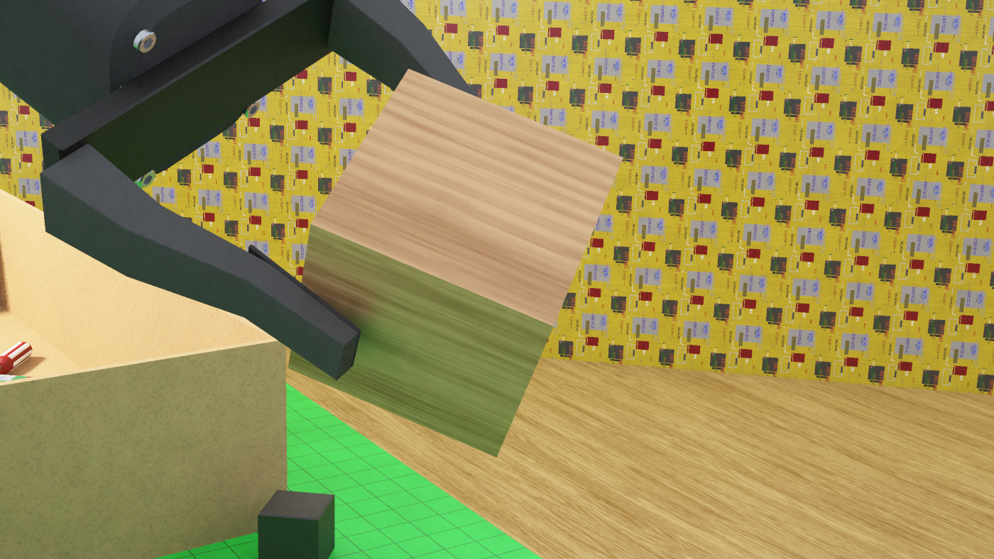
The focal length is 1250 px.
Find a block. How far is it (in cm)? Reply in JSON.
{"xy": [453, 255], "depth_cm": 23.1}
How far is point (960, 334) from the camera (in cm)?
398.6
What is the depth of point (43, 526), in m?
0.69
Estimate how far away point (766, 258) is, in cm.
404.0
